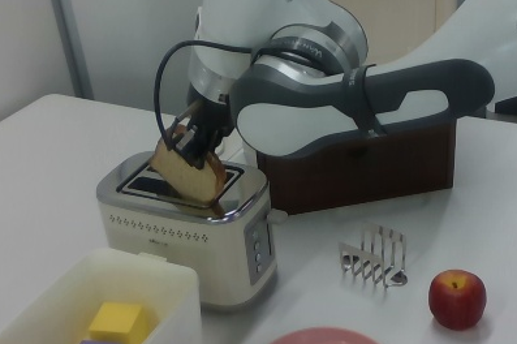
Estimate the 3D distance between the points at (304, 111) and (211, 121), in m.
0.228
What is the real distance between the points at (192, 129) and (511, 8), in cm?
43.6
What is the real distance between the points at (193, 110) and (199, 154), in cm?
9.3
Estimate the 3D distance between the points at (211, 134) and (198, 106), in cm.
6.0
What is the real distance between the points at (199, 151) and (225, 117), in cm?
10.0
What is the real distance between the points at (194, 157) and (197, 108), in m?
0.085
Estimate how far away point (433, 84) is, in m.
0.673
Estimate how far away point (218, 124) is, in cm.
94.0
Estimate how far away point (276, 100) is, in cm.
73.8
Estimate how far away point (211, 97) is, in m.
0.892
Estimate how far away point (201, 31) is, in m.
0.854
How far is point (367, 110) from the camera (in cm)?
70.9
